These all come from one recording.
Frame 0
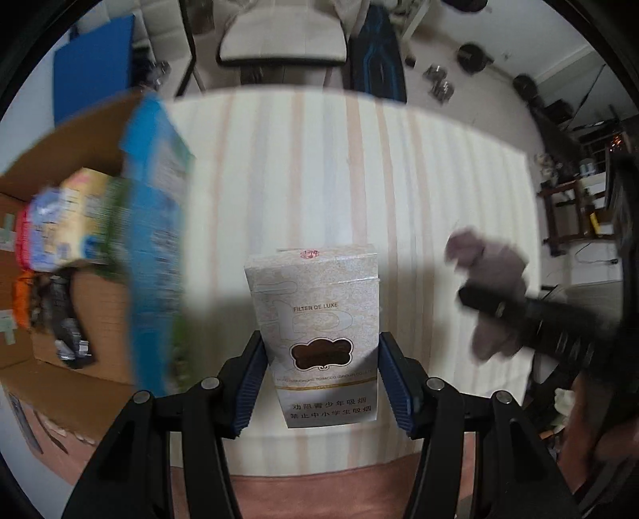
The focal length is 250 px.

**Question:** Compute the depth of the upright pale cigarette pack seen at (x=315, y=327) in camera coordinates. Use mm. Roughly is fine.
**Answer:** 104mm

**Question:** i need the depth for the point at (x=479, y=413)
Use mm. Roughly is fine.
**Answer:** 62mm

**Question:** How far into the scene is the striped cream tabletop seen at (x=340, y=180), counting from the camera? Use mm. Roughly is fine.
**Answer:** 240mm

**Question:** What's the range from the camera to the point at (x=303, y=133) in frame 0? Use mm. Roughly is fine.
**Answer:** 233mm

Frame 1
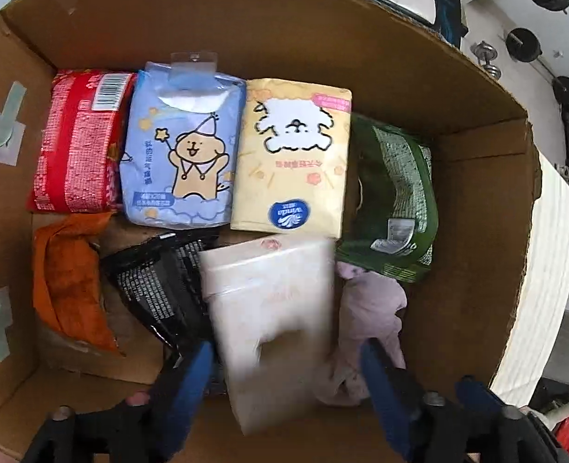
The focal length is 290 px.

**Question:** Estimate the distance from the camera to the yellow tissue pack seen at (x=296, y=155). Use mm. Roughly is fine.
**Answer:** 155mm

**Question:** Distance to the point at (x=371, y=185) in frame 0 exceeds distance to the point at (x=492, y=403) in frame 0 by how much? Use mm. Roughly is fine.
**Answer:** 185mm

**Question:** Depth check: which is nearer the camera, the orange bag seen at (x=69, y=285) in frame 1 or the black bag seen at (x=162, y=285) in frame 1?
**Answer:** the orange bag

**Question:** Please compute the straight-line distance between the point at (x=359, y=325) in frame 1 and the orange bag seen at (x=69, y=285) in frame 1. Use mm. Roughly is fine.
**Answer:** 186mm

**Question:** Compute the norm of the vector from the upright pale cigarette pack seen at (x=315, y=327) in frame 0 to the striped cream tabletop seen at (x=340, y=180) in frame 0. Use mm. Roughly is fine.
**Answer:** 181mm

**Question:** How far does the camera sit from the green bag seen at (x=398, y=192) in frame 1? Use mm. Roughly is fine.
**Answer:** 168mm

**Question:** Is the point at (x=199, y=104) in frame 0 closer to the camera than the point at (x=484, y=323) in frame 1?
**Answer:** no

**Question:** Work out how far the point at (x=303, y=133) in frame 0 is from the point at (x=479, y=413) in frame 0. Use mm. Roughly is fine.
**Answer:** 271mm

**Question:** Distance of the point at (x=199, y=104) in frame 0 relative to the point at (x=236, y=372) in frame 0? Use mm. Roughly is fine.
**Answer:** 284mm

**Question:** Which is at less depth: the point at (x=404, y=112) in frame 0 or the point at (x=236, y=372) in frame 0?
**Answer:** the point at (x=236, y=372) in frame 0

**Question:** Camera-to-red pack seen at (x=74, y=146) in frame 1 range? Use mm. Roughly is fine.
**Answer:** 134mm

